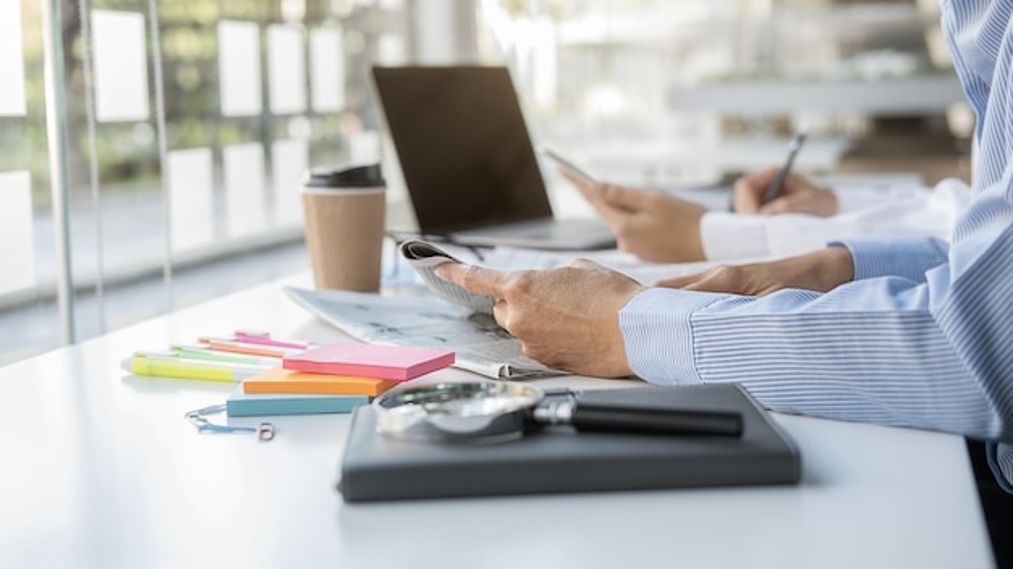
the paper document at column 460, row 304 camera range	121.1 cm
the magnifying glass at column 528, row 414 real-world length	18.9 cm
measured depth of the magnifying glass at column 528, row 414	95.2 cm
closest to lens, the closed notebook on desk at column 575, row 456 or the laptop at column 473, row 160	the closed notebook on desk
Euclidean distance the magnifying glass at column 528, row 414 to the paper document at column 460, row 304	26.8 cm
